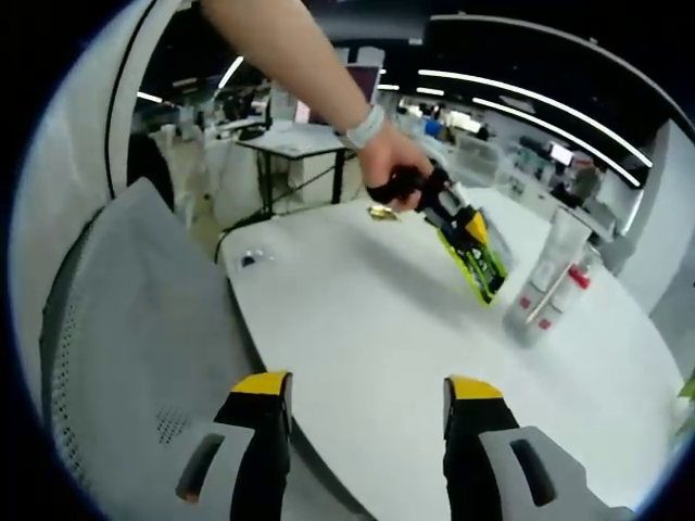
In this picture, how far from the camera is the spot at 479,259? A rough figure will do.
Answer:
about 0.30 meters
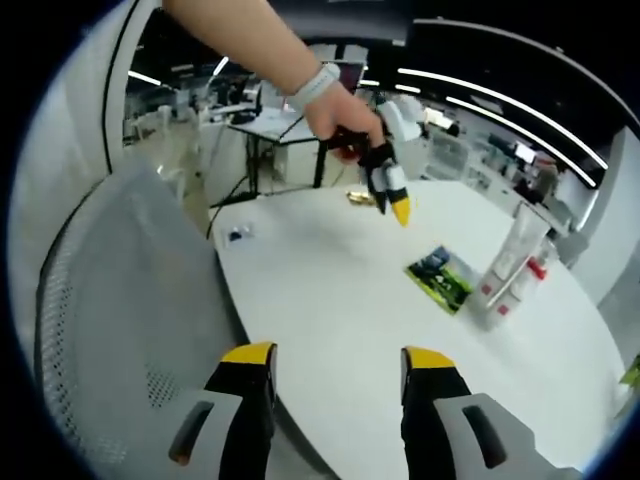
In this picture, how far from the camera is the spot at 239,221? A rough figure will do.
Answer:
about 0.37 meters
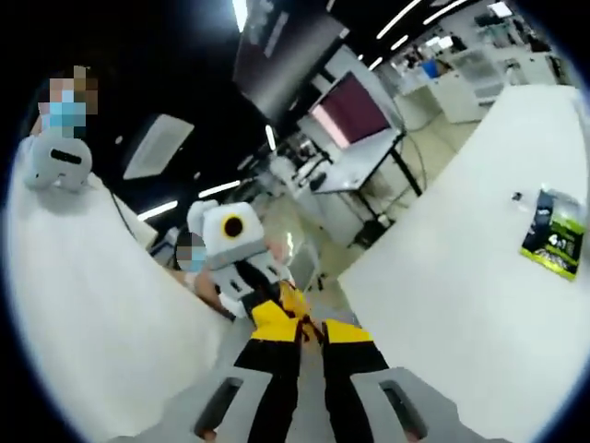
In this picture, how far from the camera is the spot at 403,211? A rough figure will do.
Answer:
about 1.63 meters
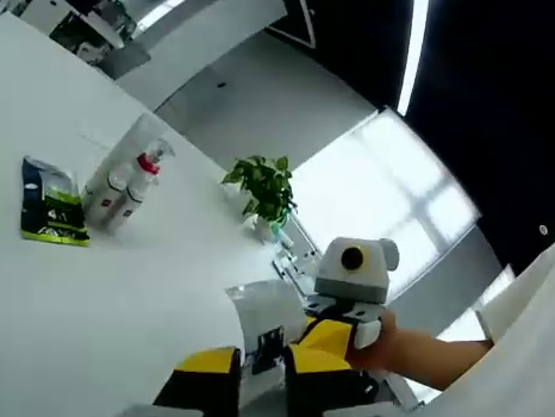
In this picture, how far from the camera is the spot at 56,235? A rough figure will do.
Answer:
about 0.23 meters
